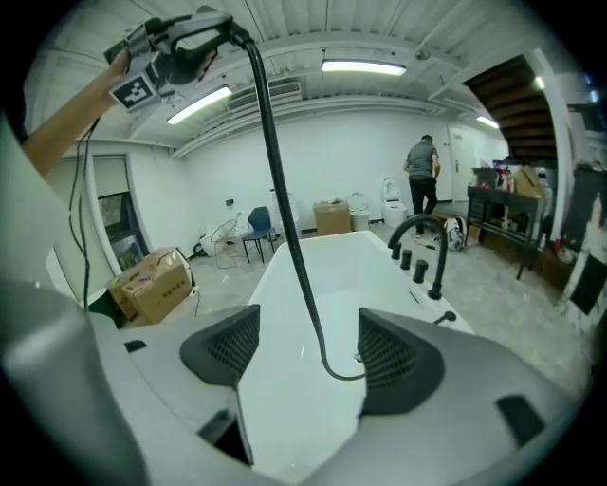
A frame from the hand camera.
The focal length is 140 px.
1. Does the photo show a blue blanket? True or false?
false
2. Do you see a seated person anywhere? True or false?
false
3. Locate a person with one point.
x=419, y=176
